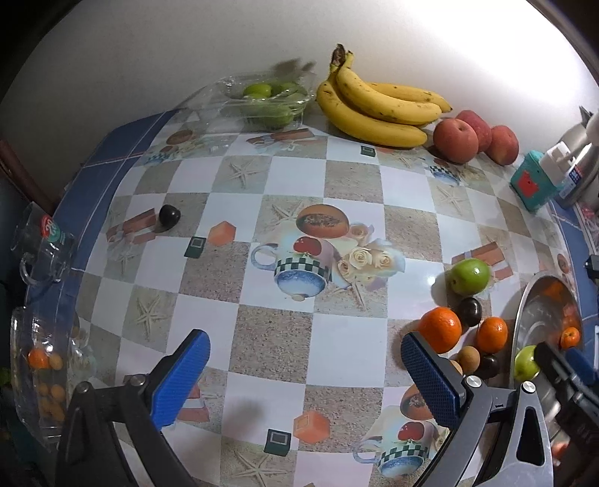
At what distance from the camera does the point at (217, 141) appear? In millimeters, please. Roughly 292mm from the viewpoint.
60mm: is the point at (318, 453) farther than that from the camera? Answer yes or no. Yes
Please tell me the depth of the point at (173, 246) as seen from the camera. In millimeters, please. Looks like 224mm.
Along the viewing direction, how far away is the point at (481, 149)? In millimeters, please. Roughly 276mm from the viewpoint.
